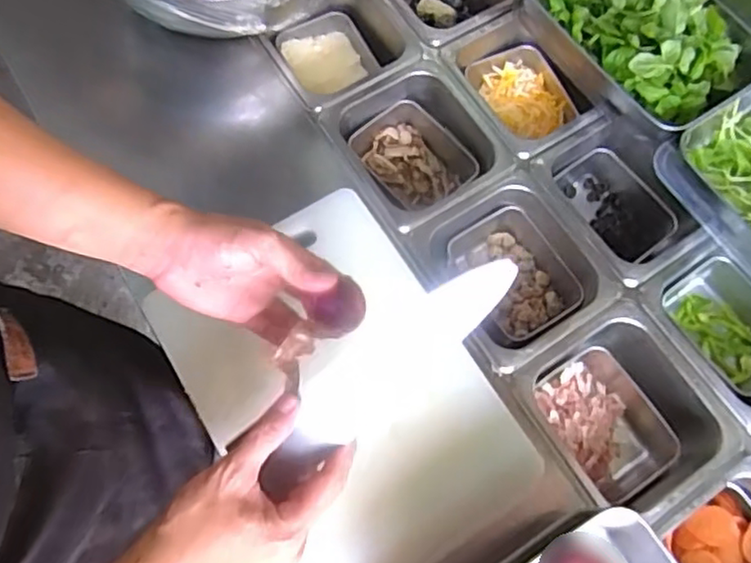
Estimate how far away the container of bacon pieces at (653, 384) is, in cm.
66.5
